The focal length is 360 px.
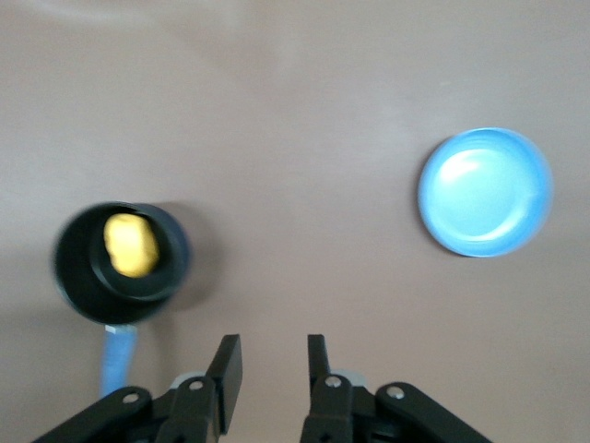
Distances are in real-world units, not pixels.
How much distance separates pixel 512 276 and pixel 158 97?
626 millimetres

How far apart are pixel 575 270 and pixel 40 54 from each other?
901mm

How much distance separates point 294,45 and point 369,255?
341 millimetres

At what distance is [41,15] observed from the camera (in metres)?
0.522

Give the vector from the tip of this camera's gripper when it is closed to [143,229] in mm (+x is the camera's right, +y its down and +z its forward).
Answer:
(-210, -51, 347)

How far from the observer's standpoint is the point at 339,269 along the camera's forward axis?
1.863 feet

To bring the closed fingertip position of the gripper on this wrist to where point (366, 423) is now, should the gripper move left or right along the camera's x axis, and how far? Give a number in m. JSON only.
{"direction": "right", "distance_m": 0.031}

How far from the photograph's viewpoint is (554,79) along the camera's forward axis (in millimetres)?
548

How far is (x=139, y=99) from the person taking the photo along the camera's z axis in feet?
1.762

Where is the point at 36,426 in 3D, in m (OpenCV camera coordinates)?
(-0.428, 0.335, 0.582)

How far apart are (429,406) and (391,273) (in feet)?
1.582

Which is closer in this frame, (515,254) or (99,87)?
(99,87)

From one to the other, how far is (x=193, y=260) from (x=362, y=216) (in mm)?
276

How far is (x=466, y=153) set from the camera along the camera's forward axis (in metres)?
0.550

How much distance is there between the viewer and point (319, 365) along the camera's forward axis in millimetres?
130

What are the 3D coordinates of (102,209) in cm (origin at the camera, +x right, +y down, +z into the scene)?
(-27.0, -1.8, 49.3)

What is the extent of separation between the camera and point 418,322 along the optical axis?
0.578 meters

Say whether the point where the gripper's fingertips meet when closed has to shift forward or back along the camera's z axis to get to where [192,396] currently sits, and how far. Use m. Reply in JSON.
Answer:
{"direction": "back", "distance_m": 0.054}

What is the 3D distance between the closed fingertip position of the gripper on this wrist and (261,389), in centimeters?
47.0

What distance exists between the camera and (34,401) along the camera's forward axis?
1.895 feet

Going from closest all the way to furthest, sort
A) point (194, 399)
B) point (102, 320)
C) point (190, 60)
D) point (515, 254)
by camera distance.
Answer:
point (194, 399), point (102, 320), point (190, 60), point (515, 254)

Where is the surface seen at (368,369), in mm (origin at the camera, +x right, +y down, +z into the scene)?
(117, 240, 582)

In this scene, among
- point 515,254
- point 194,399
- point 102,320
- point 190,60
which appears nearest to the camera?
point 194,399

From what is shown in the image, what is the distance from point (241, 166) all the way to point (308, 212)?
0.409 feet

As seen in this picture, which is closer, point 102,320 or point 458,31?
point 102,320

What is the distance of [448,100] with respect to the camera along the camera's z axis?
1.795ft

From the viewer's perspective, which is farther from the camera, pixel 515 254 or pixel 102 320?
pixel 515 254
